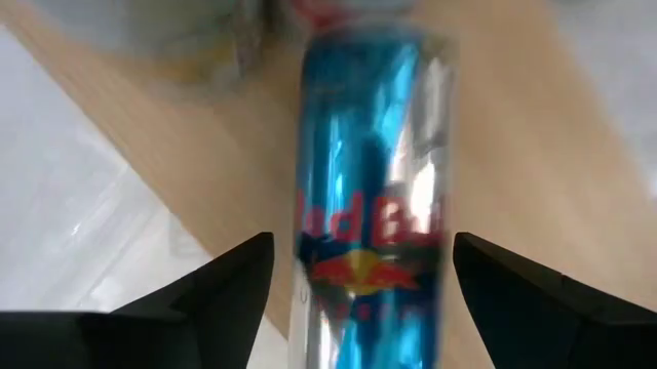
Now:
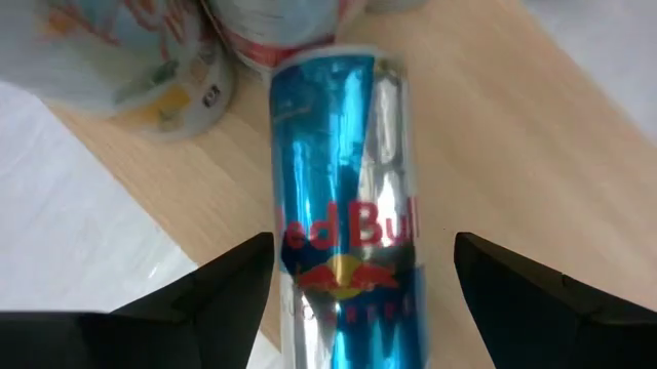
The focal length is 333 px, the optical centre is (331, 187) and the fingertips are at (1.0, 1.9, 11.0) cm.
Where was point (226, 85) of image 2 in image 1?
[257, 43]
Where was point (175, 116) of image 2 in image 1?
[209, 73]
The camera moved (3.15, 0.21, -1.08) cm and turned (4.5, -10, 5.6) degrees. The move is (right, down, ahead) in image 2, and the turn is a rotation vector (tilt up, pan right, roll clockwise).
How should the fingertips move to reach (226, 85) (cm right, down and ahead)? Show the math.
Same point in image 1: (257, 43)
Lens distortion: small
Corrected for the turn = (257, 43) rotated by (-4.5, 10, -5.6) degrees = (306, 81)
Disparity in x = 306 - 226 = 80 px
Pixels from centre = 306 - 331 = -25 px
Depth = (focal length * move right - pixels from centre * move ahead) / disparity = (333 * 3.15 - (-25) * (-1.08)) / 80 = (1048.95 - 27) / 80 = 1021.95 / 80 = 12.8 cm
Right of the camera = (x - centre x) * depth / focal length = (226 - 331) * 12.8 / 333 = -4.0 cm
Down from the camera = (y - centre y) * depth / focal length = (85 - 187) * 12.8 / 333 = -3.9 cm
From the fingertips = (right, down, depth) - fingertips = (-4.0, -3.9, 12.8) - (1.0, 1.9, 11.0) = (-5.0, -5.8, 1.8) cm
Would the fingertips close on that exact spot? no
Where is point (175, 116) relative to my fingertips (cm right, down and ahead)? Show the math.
Same point in image 1: (209, 73)
Lens distortion: small
Corrected for the turn = (209, 73) rotated by (-4.5, 10, -5.6) degrees = (265, 115)
Disparity in x = 265 - 175 = 90 px
Pixels from centre = 265 - 331 = -66 px
Depth = (focal length * move right - pixels from centre * move ahead) / disparity = (333 * 3.15 - (-66) * (-1.08)) / 90 = (1048.95 - 71.28) / 90 = 977.67 / 90 = 10.9 cm
Right of the camera = (x - centre x) * depth / focal length = (175 - 331) * 10.9 / 333 = -5.1 cm
Down from the camera = (y - centre y) * depth / focal length = (116 - 187) * 10.9 / 333 = -2.3 cm
From the fingertips = (right, down, depth) - fingertips = (-5.1, -2.3, 10.9) - (1.0, 1.9, 11.0) = (-6.1, -4.2, -0.1) cm
Would the fingertips close on that exact spot? no
